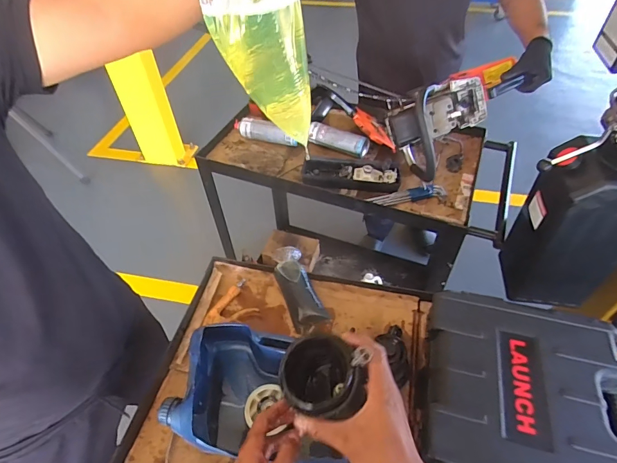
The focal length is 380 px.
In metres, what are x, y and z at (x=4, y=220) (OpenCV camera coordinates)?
(-0.396, -0.014, 0.497)

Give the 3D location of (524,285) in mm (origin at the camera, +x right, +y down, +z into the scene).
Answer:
(566, 142, 999)

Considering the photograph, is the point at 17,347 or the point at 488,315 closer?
the point at 17,347

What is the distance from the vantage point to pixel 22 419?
58.6 cm

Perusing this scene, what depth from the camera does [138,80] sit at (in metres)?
2.147

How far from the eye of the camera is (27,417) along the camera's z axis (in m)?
0.589

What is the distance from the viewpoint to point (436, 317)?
0.680 meters

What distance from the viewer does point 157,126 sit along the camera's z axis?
7.637 ft

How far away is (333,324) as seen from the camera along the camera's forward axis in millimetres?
816

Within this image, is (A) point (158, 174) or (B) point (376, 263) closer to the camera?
(B) point (376, 263)

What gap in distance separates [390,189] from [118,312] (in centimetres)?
73.4

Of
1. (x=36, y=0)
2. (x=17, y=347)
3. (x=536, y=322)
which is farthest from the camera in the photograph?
(x=536, y=322)

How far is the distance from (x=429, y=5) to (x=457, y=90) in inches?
11.77

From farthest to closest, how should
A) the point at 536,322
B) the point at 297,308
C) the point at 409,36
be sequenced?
1. the point at 409,36
2. the point at 297,308
3. the point at 536,322

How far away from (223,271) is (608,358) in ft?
2.455

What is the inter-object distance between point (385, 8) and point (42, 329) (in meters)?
1.171

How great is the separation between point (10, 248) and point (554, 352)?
2.708ft

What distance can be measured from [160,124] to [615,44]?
2.212 metres

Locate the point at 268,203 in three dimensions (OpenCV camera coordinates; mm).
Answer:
(-188, -131, 1789)

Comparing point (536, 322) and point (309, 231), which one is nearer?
point (536, 322)

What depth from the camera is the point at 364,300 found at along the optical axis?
84.9 cm

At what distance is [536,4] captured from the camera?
41.01 inches

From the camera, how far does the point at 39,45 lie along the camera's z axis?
0.443 m
